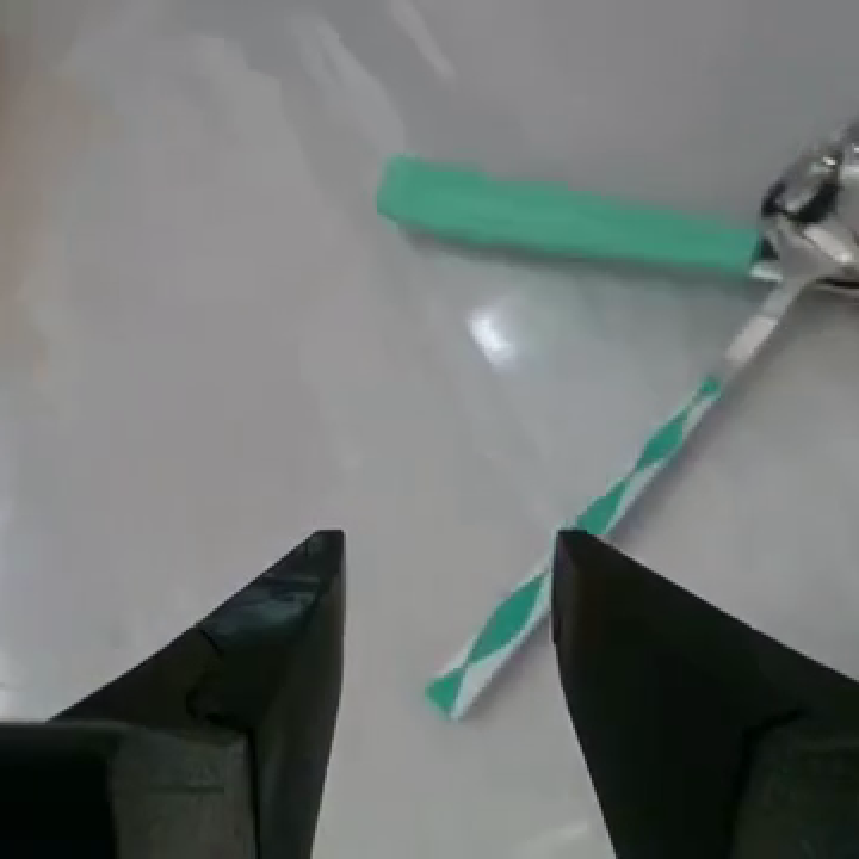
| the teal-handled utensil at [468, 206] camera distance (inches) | 8.4 |
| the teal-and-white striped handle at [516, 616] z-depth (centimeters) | 18.2 |
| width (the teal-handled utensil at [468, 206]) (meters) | 0.016 |
